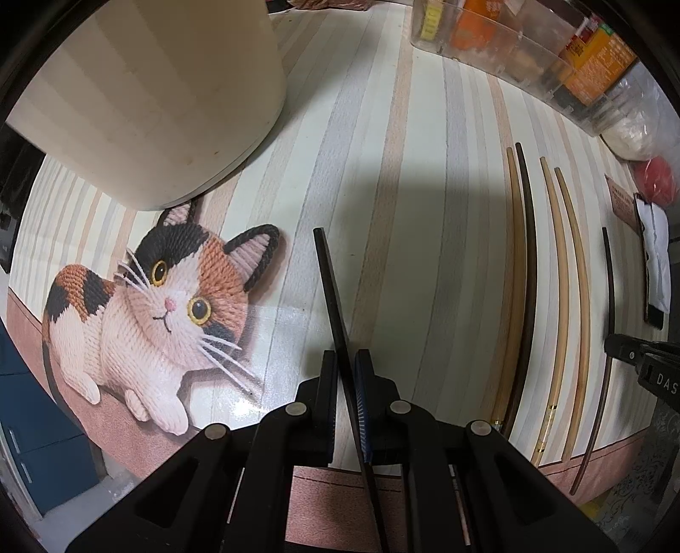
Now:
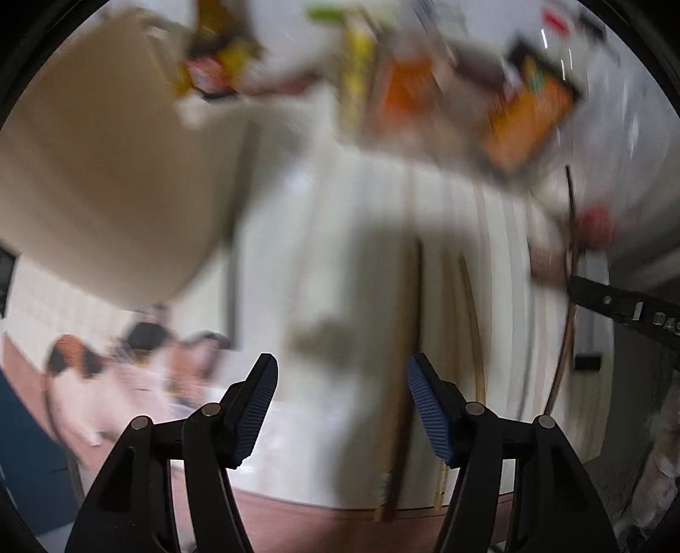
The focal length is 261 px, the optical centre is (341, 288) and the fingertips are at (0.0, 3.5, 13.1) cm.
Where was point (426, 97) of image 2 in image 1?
[503, 13]
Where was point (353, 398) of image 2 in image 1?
[468, 312]
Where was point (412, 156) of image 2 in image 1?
[492, 71]
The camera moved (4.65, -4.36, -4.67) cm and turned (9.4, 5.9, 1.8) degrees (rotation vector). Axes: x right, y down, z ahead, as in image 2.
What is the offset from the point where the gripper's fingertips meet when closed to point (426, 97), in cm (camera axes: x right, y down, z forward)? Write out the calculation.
In image 1: (503, 13)
Lens distortion: too large to triangulate
Depth by eye: about 19.6 cm
Right of the camera: about 8.3 cm
Down from the camera: about -18.9 cm
Offset = (right, down, depth) - fingertips = (8.3, -18.9, 19.6) - (0.0, 3.5, 13.1) = (8.3, -22.4, 6.5) cm
Between the fingers? no
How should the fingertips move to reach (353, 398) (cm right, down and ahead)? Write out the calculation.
In image 1: (468, 312)
Lens distortion: too large to triangulate
Depth by eye: about 17.8 cm
Right of the camera: about 0.8 cm
Down from the camera: about 8.0 cm
Offset = (right, down, depth) - fingertips = (0.8, 8.0, 17.8) - (0.0, 3.5, 13.1) = (0.8, 4.5, 4.7) cm
Between the fingers? no
